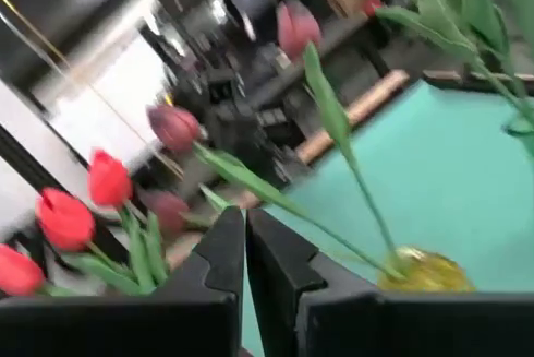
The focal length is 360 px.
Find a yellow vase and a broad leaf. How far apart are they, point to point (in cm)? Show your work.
Yellow vase: pixel (433, 274), depth ≈ 27.7 cm
Broad leaf: pixel (395, 13), depth ≈ 30.1 cm
Offset across the image ≈ 21.6 cm
Depth offset = 30.1 − 27.7 = 2.4 cm
Straight-line distance = √(offset across the image² + depth offset²) = √(21.6² + 2.4²) = 21.7 cm
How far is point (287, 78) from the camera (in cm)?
105.0
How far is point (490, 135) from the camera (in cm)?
47.6
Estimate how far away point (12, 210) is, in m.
3.197
